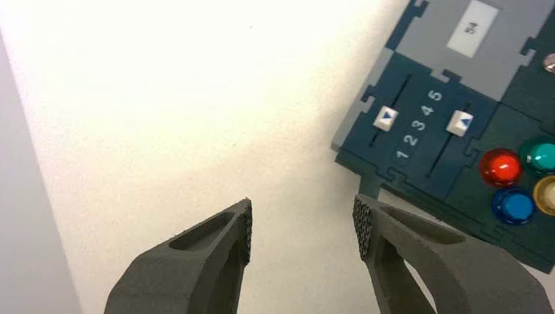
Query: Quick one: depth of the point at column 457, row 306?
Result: 70 mm.
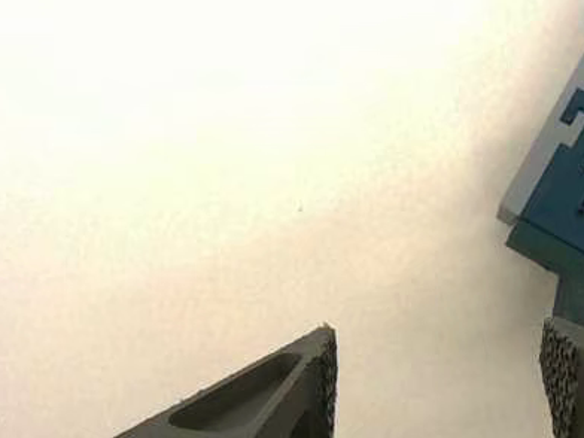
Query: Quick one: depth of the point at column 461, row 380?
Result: 354 mm.
